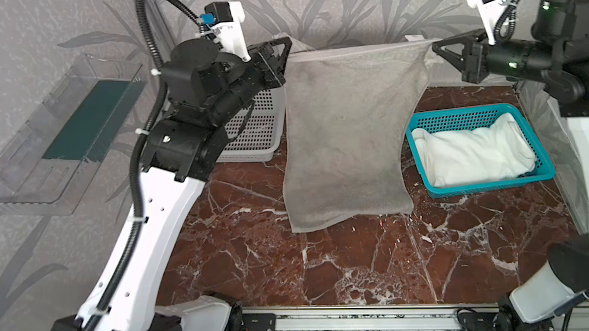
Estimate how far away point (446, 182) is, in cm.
96.4
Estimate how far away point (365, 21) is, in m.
1.09
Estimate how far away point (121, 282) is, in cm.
37.7
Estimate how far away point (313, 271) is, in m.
0.85
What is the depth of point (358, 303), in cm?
80.0
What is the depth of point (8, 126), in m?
0.60
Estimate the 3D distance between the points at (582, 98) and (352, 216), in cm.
64.9
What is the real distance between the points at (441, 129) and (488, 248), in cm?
36.0
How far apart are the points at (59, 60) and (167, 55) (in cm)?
43.0
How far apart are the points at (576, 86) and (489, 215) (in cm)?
62.6
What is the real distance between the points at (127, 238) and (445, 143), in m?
0.86
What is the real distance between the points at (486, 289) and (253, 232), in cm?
59.2
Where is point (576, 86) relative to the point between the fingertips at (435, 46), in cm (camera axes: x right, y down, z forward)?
11.4, 8.8, -19.5
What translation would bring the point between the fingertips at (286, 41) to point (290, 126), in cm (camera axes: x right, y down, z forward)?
-2.1, 15.4, 19.4
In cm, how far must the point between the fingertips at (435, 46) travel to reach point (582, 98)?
24.9
